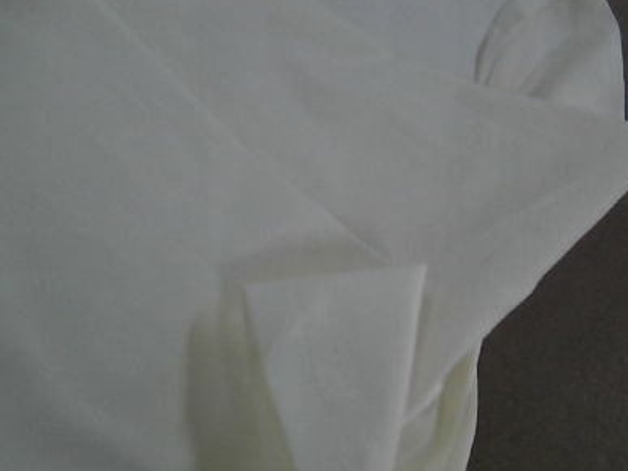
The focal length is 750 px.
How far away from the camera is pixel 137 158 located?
7.29 inches

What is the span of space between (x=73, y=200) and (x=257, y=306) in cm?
4.9

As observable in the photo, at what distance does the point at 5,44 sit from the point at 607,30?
0.207m

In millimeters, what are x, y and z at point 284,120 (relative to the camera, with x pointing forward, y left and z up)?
(211, 8, 32)

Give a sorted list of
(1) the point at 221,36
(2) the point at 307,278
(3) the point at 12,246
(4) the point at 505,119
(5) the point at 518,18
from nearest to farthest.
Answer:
(3) the point at 12,246 < (2) the point at 307,278 < (1) the point at 221,36 < (4) the point at 505,119 < (5) the point at 518,18

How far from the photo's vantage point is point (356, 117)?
22.4 centimetres

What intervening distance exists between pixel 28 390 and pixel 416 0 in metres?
0.173

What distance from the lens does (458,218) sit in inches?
8.56

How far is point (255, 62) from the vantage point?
0.212 metres

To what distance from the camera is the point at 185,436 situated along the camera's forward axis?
6.69 inches

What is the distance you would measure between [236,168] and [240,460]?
0.075m

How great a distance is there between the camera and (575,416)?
236 millimetres

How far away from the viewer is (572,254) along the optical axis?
25.7 cm

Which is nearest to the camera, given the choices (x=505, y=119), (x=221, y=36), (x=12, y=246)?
(x=12, y=246)

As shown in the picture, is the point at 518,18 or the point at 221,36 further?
the point at 518,18

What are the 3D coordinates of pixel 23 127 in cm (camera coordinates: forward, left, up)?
(17.4, 6.6, 2.5)

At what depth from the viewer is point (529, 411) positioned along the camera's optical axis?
0.228m

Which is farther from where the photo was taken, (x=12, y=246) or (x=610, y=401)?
(x=610, y=401)

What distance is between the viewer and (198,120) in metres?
0.197

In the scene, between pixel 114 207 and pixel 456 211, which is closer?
pixel 114 207

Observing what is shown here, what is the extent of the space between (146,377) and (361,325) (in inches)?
2.08

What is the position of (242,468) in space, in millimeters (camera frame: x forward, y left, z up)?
(172, 17, -54)

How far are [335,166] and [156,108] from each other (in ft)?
0.172
